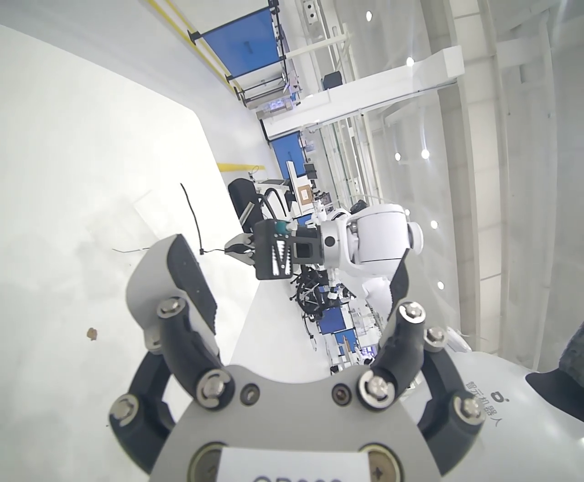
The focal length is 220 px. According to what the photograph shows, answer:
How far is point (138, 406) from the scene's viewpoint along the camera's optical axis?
0.062m

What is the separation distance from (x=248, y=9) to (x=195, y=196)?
3.239 m

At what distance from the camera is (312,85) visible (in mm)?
4662

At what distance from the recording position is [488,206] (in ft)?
11.570

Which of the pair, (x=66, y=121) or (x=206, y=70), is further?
(x=206, y=70)

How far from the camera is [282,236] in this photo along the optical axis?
0.773 ft

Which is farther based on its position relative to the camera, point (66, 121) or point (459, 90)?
point (459, 90)

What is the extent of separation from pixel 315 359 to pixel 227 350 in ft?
13.516

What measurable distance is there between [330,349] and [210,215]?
503.1 cm

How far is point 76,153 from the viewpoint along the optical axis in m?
0.252

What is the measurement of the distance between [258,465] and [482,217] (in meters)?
4.783

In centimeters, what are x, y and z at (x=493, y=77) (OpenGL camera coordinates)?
(287.8, 239.5, -288.3)

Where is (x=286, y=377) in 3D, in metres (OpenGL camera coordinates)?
(-0.127, -1.660, -2.618)

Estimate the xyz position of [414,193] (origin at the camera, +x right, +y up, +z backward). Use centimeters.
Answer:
(274.8, 112.5, -509.3)

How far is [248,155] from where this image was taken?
384.2 cm

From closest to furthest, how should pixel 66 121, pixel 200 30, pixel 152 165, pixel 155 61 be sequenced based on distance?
pixel 66 121, pixel 152 165, pixel 155 61, pixel 200 30

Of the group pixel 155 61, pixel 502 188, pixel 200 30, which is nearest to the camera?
pixel 155 61

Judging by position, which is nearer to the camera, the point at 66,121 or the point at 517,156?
the point at 66,121

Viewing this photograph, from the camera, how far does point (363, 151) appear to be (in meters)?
5.436

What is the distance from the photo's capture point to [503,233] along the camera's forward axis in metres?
3.601

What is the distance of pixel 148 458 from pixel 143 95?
1.834ft

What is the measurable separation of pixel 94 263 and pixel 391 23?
5482 millimetres

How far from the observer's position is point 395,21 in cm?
350.7
